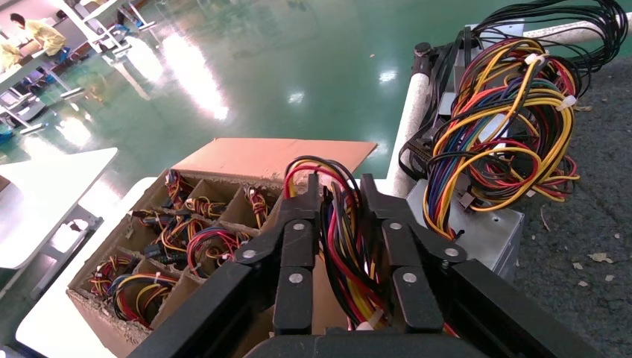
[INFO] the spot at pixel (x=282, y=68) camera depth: 297.6 centimeters
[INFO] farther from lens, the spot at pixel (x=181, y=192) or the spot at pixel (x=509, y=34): the spot at pixel (x=181, y=192)
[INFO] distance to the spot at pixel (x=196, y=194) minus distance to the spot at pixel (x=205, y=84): -282.6 centimeters
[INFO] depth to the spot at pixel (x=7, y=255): 120.7 centimeters
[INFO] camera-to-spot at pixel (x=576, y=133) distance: 41.3 centimeters
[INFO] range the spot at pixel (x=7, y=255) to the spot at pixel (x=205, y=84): 254.6 centimeters
